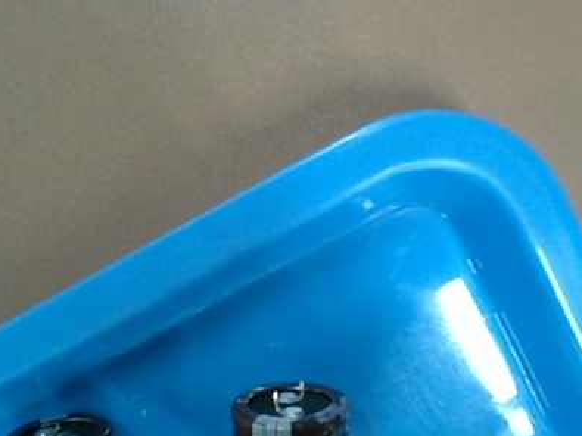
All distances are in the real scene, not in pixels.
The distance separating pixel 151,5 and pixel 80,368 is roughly 10.6 cm.
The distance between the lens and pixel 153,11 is 16.6 cm.
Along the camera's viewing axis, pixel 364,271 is 16.5 cm out.
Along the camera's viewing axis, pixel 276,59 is 16.5 cm out.
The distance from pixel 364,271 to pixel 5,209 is 10.8 cm.
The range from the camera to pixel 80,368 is 16.9 cm.
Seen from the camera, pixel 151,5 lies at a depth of 16.6 cm.
